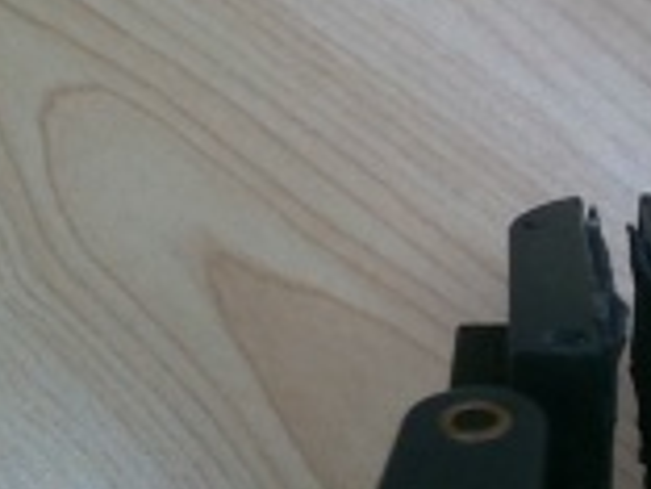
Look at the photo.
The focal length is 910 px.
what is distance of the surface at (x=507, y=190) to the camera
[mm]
131mm.

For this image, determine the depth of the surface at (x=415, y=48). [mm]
143mm.

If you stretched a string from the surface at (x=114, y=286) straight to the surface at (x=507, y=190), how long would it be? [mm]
61mm.

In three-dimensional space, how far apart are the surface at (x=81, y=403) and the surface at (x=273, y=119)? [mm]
50mm.

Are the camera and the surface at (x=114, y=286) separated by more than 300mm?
No.

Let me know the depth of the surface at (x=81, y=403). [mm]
143mm.

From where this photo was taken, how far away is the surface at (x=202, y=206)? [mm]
146mm.

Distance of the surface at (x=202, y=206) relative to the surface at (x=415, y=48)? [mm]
41mm.

